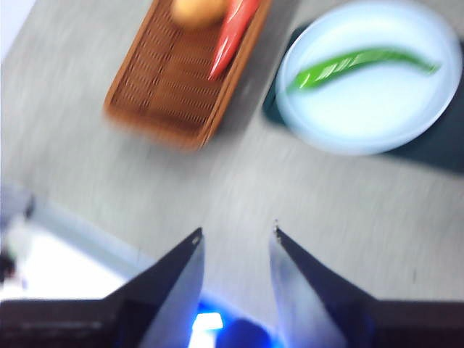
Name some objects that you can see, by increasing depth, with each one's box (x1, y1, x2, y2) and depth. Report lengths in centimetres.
- black tray: [262, 25, 464, 175], 36.2 cm
- white plate: [276, 1, 463, 154], 39.5 cm
- green chili pepper: [289, 47, 439, 90], 40.5 cm
- red chili pepper: [209, 0, 260, 80], 43.7 cm
- brown wicker basket: [104, 0, 271, 150], 51.5 cm

